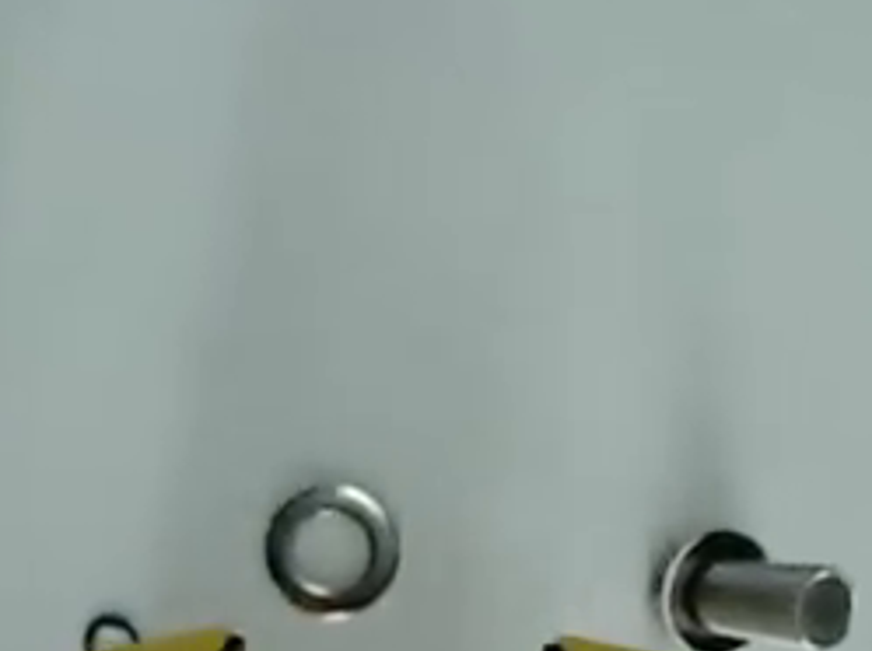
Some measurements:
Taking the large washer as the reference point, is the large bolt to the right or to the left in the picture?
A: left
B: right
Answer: B
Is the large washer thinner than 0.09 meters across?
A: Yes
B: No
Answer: A
